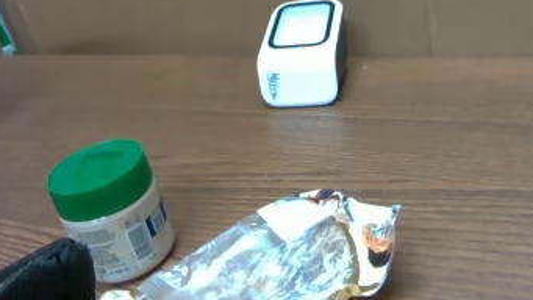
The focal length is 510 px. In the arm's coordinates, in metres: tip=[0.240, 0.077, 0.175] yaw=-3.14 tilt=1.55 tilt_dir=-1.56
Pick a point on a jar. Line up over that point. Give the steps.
Jar: at (100, 183)
Going straight down, the gripper lands: below the picture
Offset right in the picture ≈ -0.175 m
Offset up in the picture ≈ 0.196 m
Picture right, in the arm's axes = (cos(yaw), sin(yaw)) = (cos(-3.14), sin(-3.14)) = (-1.000, -0.002)
Picture up, in the arm's axes = (-sin(yaw), cos(yaw)) = (0.002, -1.000)
Move = offset right × picture right + offset up × picture up = -0.175 × (-1.000, -0.002) + 0.196 × (0.002, -1.000) = (0.175, -0.196) m
New position = tip + move = (0.240, 0.077) + (0.175, -0.196) = (0.415, -0.119) m
Length of the move = √(0.175² + (-0.196)²) = 0.263 m
Already lined up (within 0.02 m)? 0.263 ≥ 0.02, so no
